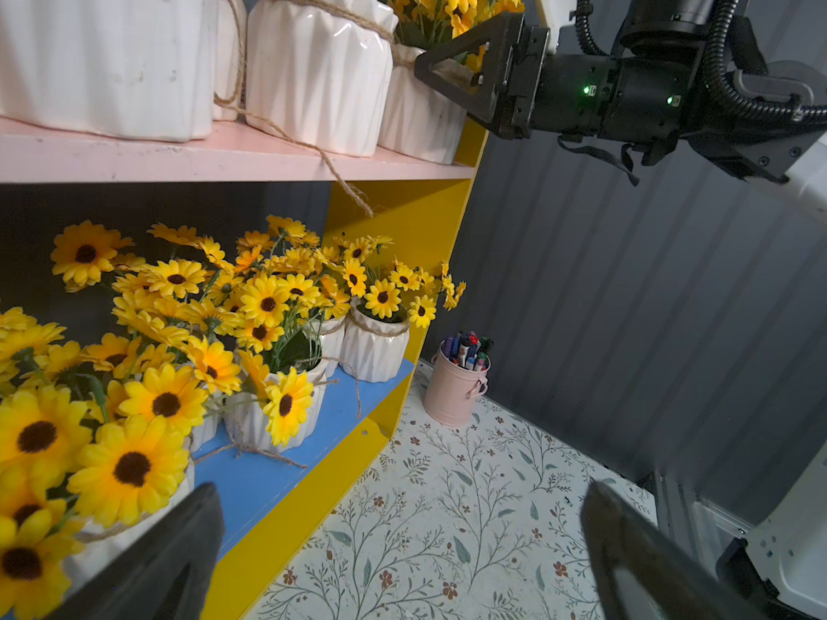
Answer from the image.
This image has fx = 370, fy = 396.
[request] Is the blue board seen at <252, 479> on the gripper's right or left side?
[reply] left
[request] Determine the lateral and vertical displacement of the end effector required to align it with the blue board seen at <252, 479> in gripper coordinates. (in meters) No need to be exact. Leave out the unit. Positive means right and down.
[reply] [-0.13, 0.19]
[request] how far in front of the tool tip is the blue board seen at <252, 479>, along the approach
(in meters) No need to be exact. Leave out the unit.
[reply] 0.15
